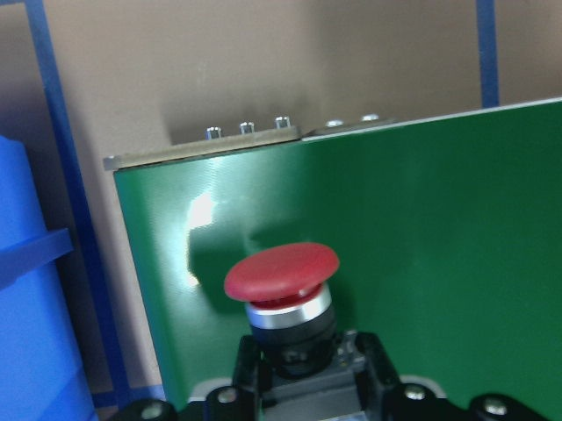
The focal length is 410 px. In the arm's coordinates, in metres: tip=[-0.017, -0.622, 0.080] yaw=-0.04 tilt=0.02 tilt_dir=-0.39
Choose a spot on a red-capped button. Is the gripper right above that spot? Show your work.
Red-capped button: pixel (279, 272)
Spot straight below the gripper: (311, 337)
Error right in the picture ≈ -0.013 m
Error up in the picture ≈ 0.040 m
Picture right, in the arm's axes = (cos(yaw), sin(yaw)) = (cos(-0.04), sin(-0.04)) = (0.999, -0.040)
Picture up, in the arm's axes = (-sin(yaw), cos(yaw)) = (0.040, 0.999)
Move = error right · picture right + error up · picture up = -0.013 · (0.999, -0.040) + 0.040 · (0.040, 0.999) = (-0.011, 0.040) m
Goal = tip + move = (-0.017, -0.622) + (-0.011, 0.040) = (-0.028, -0.582) m
Distance to move = √((-0.011)² + 0.040²) = 0.041 m
Lined up (within 0.02 m)? 0.041 ≥ 0.02, so no
